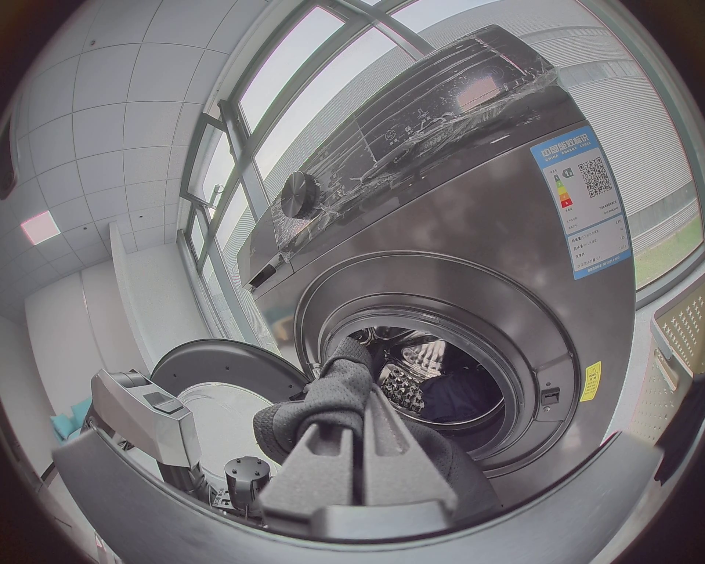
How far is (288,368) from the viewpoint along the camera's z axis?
0.346 metres

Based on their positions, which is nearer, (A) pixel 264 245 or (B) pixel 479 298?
(B) pixel 479 298

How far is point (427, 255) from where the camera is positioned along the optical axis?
0.169 meters

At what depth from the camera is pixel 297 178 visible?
21.0 cm

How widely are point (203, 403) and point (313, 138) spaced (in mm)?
1407

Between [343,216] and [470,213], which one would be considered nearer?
[470,213]

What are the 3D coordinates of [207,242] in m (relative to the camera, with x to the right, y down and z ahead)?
(-2.096, -0.555, 2.301)

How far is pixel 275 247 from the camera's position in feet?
0.919

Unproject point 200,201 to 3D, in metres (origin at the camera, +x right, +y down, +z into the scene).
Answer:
(-2.208, -1.164, 2.167)

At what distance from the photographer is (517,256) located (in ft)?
0.404

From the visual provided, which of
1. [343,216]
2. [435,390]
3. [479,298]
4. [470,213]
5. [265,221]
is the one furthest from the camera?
[435,390]

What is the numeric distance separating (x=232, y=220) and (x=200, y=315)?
2.352 metres

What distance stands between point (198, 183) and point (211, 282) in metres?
1.667

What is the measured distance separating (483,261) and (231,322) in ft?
11.104

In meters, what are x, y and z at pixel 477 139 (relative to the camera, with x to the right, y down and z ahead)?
(0.096, -0.109, 0.109)

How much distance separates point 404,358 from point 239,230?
2012mm

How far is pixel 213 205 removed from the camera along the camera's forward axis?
198.2cm

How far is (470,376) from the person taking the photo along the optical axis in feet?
1.197

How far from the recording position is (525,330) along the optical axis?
137mm

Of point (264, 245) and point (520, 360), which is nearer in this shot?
point (520, 360)

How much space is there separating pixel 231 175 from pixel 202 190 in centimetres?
116.1

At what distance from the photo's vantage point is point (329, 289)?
0.263 metres

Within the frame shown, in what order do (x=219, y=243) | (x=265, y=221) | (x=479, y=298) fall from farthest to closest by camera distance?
1. (x=219, y=243)
2. (x=265, y=221)
3. (x=479, y=298)
